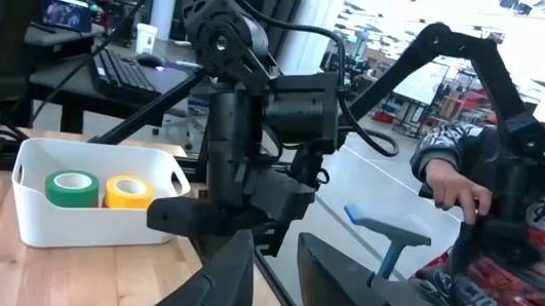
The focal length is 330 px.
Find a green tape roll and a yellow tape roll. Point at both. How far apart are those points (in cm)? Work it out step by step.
Green tape roll: at (71, 185), depth ≈ 41.8 cm
Yellow tape roll: at (130, 191), depth ≈ 45.1 cm
Difference in the image plane ≈ 6.5 cm
Depth difference = 45.1 − 41.8 = 3.3 cm
Straight-line distance = √(difference in the image plane² + depth difference²) = √(6.5² + 3.3²) = 7.3 cm
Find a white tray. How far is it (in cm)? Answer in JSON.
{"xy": [54, 226], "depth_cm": 36.9}
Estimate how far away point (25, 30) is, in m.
0.414
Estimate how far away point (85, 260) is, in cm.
38.7
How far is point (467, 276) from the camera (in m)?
0.574
